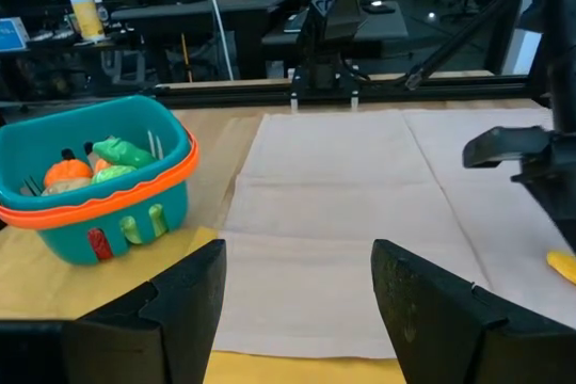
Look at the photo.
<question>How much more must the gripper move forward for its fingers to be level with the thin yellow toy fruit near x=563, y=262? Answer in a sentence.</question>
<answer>The approach-axis offset between the TCP and the thin yellow toy fruit near x=563, y=262 is 14 centimetres.</answer>
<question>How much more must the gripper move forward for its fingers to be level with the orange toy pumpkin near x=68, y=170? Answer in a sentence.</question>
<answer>The approach-axis offset between the TCP and the orange toy pumpkin near x=68, y=170 is 29 centimetres.</answer>
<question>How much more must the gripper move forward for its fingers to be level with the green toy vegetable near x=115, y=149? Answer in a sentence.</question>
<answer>The approach-axis offset between the TCP and the green toy vegetable near x=115, y=149 is 26 centimetres.</answer>
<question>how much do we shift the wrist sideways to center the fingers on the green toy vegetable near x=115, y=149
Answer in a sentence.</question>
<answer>Relative to the jaws, the side-to-side position of the green toy vegetable near x=115, y=149 is 17 centimetres left.</answer>
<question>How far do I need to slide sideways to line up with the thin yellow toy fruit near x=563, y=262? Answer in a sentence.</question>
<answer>The left/right gap between the gripper fingers and the thin yellow toy fruit near x=563, y=262 measures 22 centimetres right.</answer>
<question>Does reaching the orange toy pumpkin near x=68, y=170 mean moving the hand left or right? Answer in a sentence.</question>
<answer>The orange toy pumpkin near x=68, y=170 lies to the gripper's left.</answer>
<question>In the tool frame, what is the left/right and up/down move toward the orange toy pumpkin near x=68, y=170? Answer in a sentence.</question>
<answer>Aligning the claw with the orange toy pumpkin near x=68, y=170 in gripper coordinates takes 25 centimetres left and 5 centimetres down.</answer>
